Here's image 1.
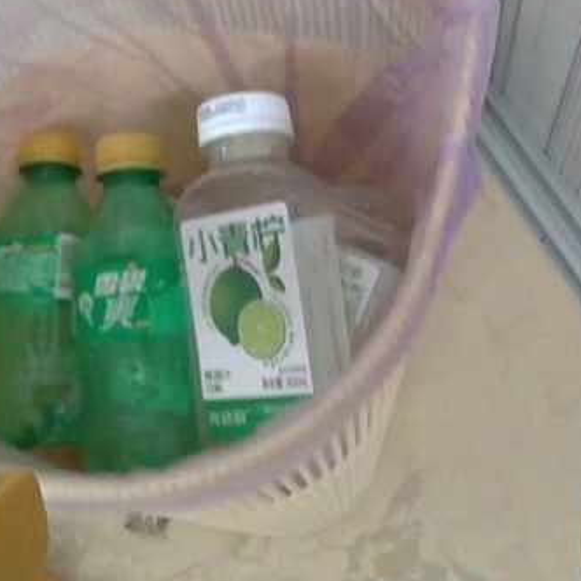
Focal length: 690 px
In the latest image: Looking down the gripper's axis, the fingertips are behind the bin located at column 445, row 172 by 0.095 m.
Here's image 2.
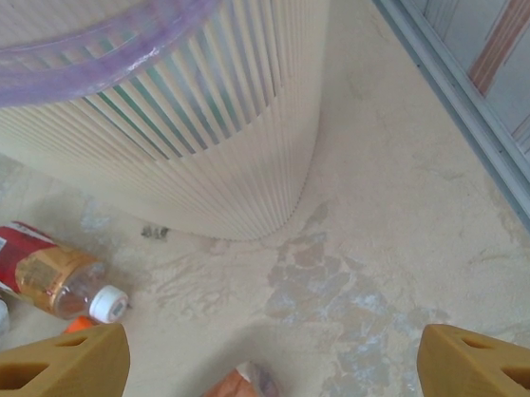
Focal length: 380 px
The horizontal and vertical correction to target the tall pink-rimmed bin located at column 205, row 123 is 0.027 m to the left and 0.035 m up.
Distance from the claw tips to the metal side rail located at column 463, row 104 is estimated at 0.411 m.
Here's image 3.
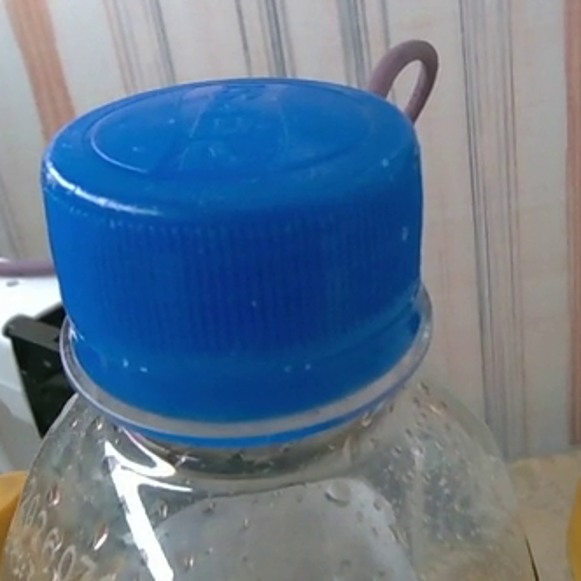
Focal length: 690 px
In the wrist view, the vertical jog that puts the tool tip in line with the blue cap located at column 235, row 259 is 0.043 m up.
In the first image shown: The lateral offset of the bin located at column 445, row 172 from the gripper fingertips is 0.032 m to the right.
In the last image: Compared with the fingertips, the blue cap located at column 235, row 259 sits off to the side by 0.007 m to the left.
